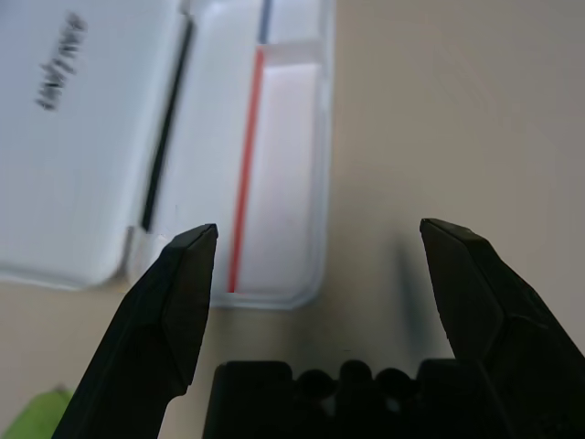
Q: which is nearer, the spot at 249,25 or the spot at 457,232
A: The spot at 457,232
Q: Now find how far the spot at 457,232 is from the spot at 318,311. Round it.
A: Around 3 inches
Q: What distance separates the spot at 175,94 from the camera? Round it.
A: Around 8 inches
